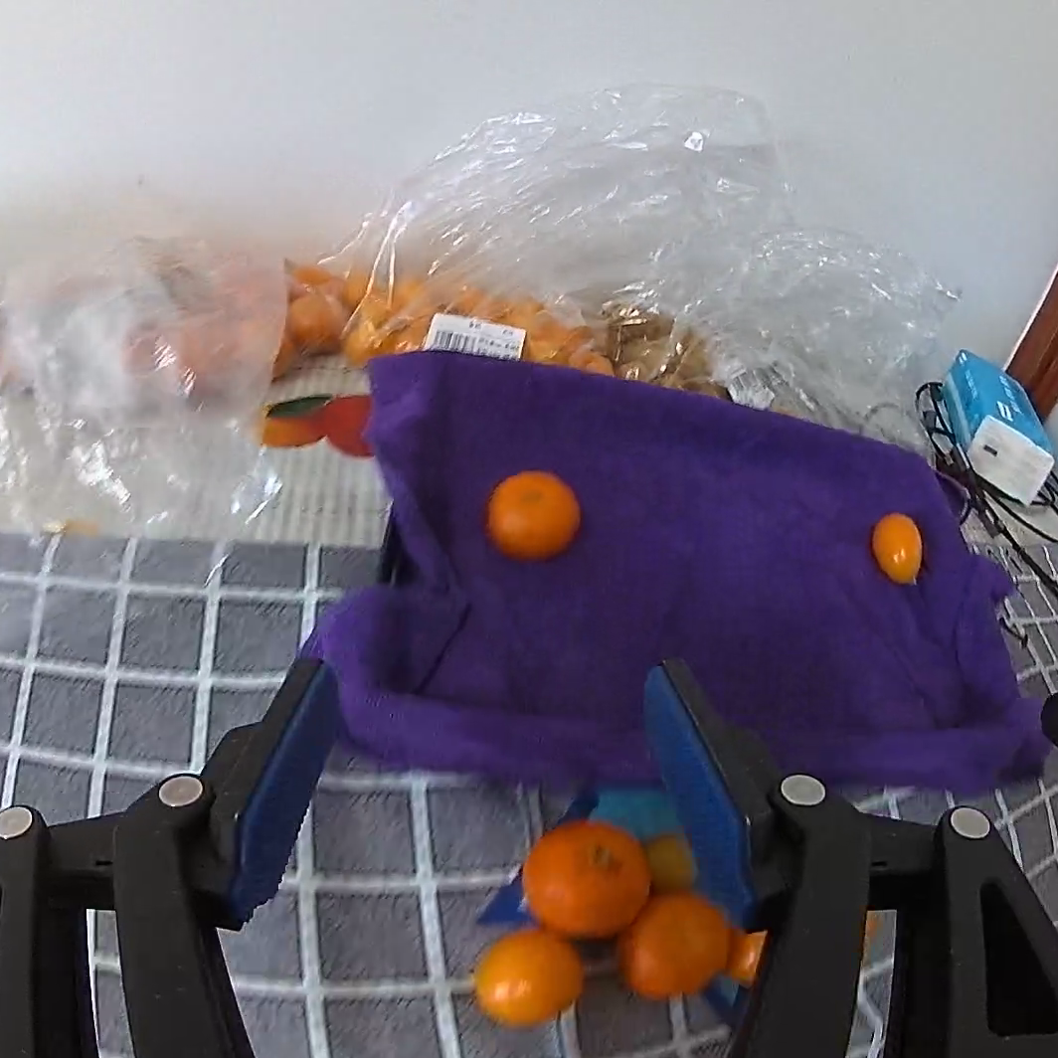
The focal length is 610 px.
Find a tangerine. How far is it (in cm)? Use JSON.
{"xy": [531, 520], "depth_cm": 26.1}
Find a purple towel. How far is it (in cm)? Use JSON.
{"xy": [725, 538], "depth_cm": 30.5}
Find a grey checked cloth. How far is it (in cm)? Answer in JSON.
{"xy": [51, 673], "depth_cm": 20.1}
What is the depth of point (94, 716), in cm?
19.5
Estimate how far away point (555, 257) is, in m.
0.366
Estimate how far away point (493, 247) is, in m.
0.355
